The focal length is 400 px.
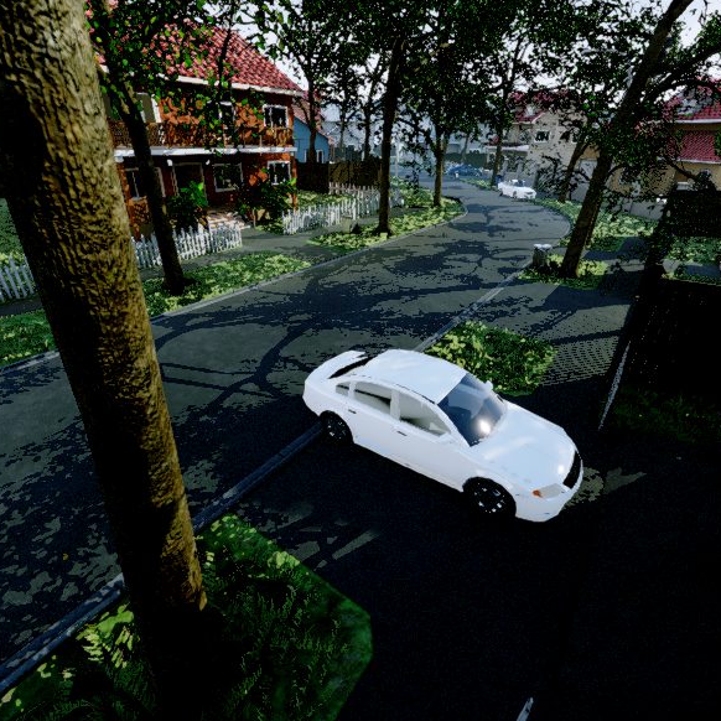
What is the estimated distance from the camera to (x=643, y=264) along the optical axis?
1740 cm

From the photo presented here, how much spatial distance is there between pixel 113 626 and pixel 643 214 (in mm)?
35775

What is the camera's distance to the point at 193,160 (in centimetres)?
2059

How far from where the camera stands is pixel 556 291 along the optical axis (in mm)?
14130

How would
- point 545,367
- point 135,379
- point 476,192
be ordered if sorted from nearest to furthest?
point 135,379 < point 545,367 < point 476,192

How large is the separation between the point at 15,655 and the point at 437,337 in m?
9.53

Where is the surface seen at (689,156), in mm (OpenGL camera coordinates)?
(27362, 16989, -32679)

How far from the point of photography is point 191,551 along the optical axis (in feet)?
9.82

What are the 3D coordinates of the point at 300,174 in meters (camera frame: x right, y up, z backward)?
(-5.02, 15.64, -32.90)

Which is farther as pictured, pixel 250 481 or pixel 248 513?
pixel 250 481

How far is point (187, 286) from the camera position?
13.5 metres

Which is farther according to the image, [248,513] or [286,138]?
[286,138]

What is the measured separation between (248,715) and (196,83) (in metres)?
23.9

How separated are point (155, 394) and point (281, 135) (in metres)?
23.8

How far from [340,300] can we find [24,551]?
32.1 ft

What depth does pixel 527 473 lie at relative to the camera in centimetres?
528

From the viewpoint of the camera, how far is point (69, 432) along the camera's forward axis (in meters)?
7.16

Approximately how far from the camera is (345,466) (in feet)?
21.6

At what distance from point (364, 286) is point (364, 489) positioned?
9.38 m

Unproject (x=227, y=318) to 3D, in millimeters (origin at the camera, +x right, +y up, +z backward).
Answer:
(-3895, 1230, -11583)

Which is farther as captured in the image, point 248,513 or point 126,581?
point 248,513

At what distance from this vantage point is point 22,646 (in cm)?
431

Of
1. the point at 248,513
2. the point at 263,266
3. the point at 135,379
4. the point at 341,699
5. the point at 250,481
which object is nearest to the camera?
the point at 135,379
